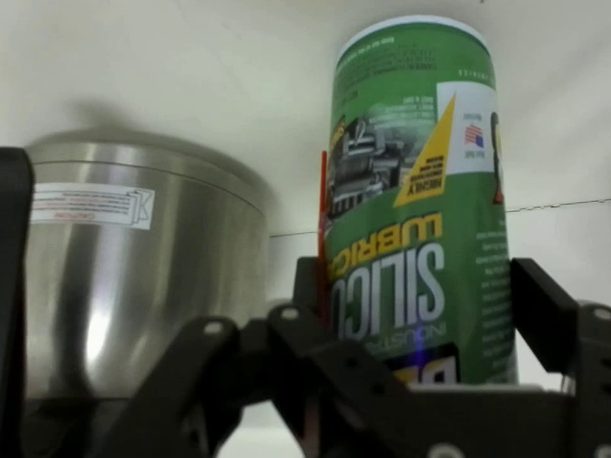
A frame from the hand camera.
1. Find the difference in distance from the camera, the point at (545, 69) versus the point at (167, 385). Use cm.
10.7 cm
2. From where this photo was taken, how far away is the point at (477, 180), in cm?
14.3 cm
3. I want to know how far the point at (231, 315) is from the point at (167, 385). Use cm.
15.3 cm
4. Depth to the point at (361, 409), please. Use cm.
8.1 cm
